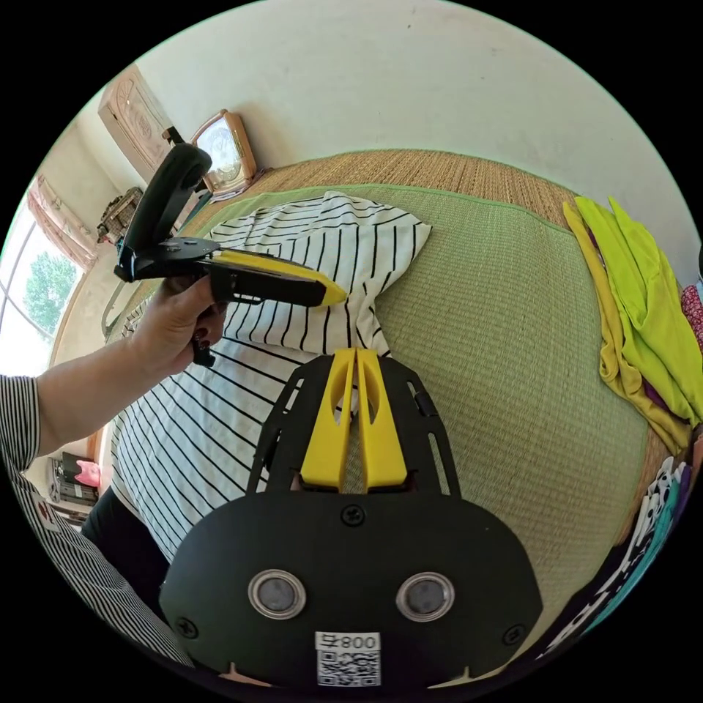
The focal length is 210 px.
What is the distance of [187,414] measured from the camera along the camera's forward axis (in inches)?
9.09

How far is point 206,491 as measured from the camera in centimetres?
18.0

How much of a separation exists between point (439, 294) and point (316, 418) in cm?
19.6

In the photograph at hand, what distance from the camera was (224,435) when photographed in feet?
0.67

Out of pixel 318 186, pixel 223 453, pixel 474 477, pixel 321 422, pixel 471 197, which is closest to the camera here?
pixel 321 422

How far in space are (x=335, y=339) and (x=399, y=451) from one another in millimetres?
154

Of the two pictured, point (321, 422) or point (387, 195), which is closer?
point (321, 422)

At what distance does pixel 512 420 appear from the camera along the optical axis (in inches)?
5.62

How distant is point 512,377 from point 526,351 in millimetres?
33

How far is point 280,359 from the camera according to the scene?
22.1 cm

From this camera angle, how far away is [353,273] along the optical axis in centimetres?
24.3

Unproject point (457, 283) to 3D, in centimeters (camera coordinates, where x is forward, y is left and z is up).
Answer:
(20.8, -11.7, 8.5)

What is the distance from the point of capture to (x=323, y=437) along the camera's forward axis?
7.1cm

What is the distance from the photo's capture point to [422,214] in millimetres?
270

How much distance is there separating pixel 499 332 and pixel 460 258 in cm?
11.1

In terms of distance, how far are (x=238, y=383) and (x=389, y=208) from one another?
1.117 ft

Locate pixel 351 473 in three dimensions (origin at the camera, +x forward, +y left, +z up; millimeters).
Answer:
(161, 2, -98)

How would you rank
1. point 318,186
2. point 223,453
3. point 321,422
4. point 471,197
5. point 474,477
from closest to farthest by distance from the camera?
point 321,422 → point 474,477 → point 223,453 → point 471,197 → point 318,186

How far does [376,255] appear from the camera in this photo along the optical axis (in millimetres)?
244

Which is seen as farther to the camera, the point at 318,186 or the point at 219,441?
the point at 318,186

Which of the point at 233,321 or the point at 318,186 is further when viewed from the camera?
the point at 318,186

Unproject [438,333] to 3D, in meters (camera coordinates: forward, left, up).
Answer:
(0.194, -0.084, 0.025)

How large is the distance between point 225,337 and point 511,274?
1.264 ft
